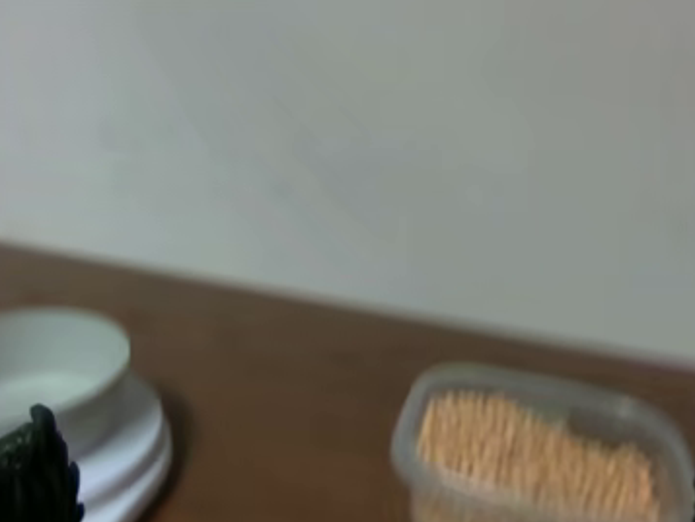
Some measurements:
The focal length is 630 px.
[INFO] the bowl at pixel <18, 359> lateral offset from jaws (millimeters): 229 left
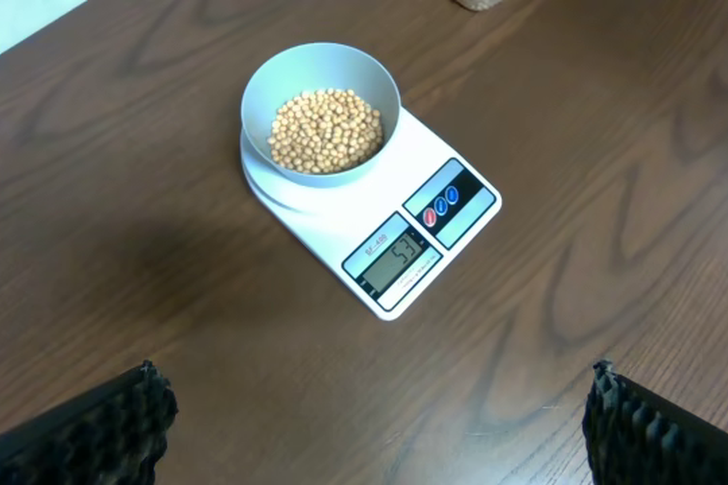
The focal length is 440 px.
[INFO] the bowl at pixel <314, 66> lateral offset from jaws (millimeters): 56 left
